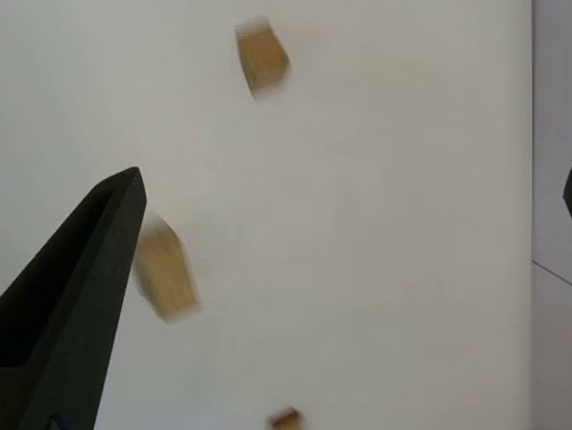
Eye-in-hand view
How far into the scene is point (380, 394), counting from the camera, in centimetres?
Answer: Around 63.8cm.
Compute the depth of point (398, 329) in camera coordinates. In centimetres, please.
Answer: Around 60.5cm.
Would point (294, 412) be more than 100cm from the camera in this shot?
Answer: No.
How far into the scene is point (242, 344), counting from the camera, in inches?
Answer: Around 19.9in.
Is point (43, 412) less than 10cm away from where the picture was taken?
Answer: Yes.
